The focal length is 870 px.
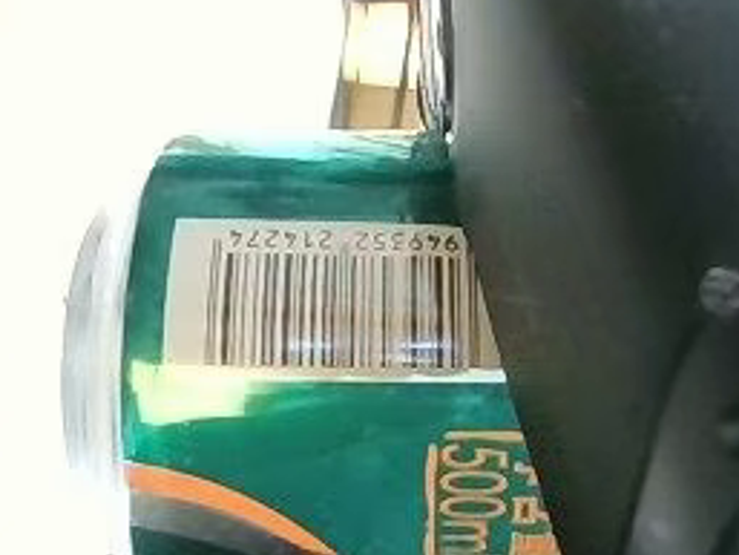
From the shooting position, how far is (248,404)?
69mm

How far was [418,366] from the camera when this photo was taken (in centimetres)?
6.7

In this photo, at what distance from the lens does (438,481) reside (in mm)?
68

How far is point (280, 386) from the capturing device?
6.8cm

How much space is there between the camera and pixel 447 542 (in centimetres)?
6.9

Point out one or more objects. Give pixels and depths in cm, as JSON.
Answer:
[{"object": "can", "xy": [300, 395], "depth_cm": 6.8}]
